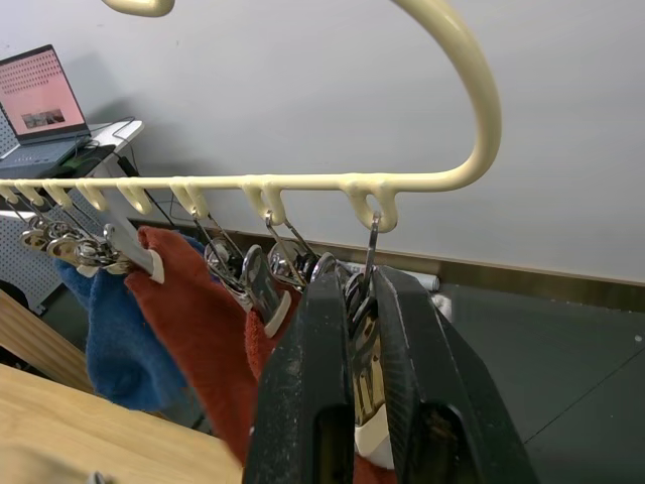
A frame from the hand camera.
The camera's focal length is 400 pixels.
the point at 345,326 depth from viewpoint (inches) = 2.9
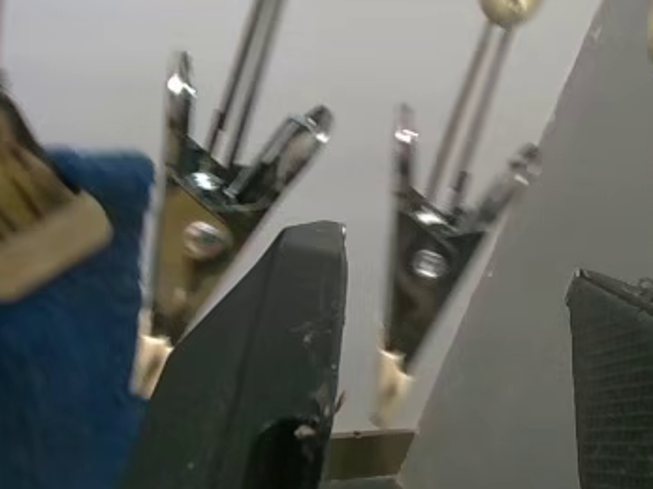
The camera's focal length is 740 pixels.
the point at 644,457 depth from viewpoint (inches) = 2.9
